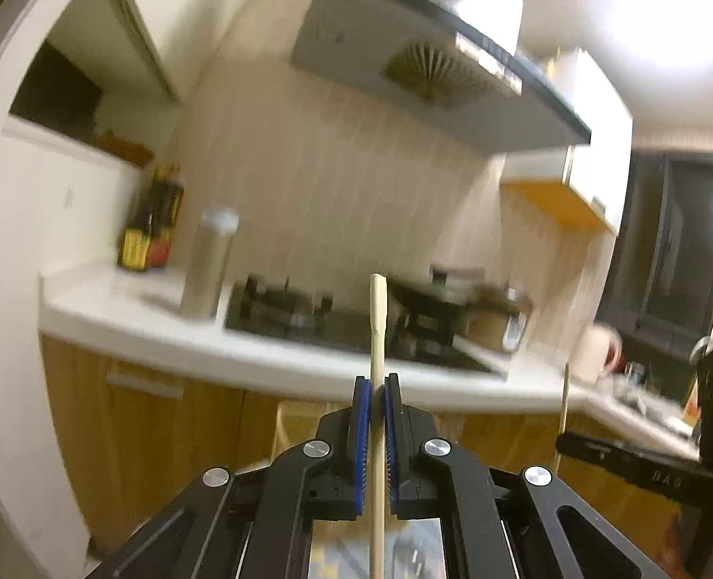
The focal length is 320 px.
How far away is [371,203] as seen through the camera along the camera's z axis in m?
1.094

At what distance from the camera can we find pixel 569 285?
1.338m

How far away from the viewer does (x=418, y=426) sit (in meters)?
0.093

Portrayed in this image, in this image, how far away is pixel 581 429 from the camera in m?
0.817

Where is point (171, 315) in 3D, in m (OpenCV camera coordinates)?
(-0.335, 0.043, 0.511)

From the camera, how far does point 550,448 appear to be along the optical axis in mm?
865

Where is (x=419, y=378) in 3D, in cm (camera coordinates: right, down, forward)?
(12.3, 17.6, 60.9)

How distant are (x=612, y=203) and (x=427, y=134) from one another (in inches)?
34.14

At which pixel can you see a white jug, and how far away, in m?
(599,347), 0.947 m

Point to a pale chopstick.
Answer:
(377, 326)

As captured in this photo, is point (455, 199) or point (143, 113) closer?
point (143, 113)

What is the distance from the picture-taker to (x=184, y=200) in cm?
89.0

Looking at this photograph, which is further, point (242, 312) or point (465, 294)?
point (465, 294)

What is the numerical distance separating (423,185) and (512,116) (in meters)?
0.427

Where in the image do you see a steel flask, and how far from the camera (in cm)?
(211, 264), 51.4 cm

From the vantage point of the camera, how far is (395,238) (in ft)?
3.772

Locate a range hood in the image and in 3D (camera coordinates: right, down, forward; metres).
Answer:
(431,65), at (0.201, -0.645, 0.738)

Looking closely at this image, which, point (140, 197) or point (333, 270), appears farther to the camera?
point (333, 270)

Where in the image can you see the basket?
(295, 426)

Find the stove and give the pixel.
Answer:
[327, 321]

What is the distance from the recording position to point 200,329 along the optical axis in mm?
502

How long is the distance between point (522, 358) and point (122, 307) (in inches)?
51.92

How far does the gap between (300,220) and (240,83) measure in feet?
1.734
